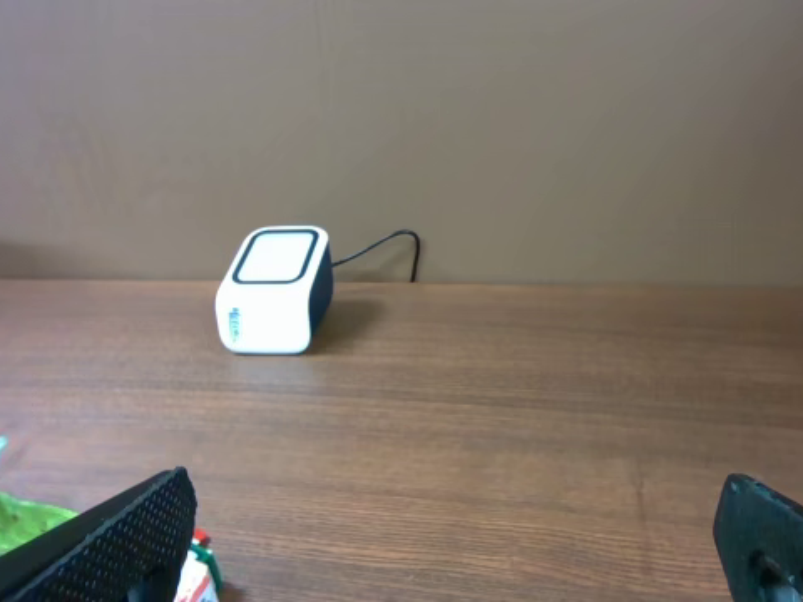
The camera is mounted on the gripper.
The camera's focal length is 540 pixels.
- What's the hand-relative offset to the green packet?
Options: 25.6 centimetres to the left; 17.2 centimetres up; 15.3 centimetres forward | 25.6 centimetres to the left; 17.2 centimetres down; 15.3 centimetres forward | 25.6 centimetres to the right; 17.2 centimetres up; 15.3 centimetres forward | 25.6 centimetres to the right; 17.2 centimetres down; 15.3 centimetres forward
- 25.6 centimetres to the left; 17.2 centimetres down; 15.3 centimetres forward
